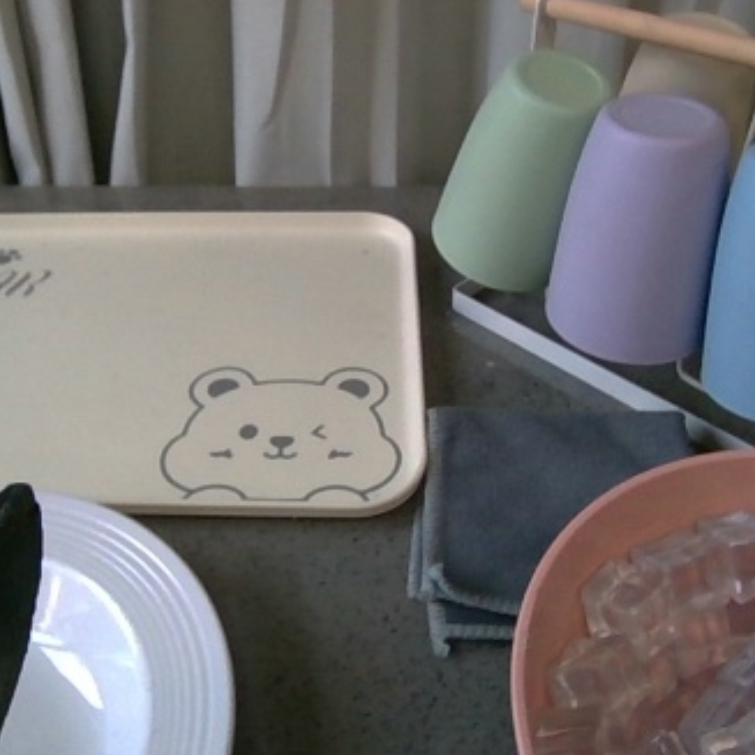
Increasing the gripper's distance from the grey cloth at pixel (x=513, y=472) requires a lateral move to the left.
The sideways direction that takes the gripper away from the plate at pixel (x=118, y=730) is right.
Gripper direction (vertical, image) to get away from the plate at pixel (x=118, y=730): up.
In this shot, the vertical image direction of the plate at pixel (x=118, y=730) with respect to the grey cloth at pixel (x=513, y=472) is down.
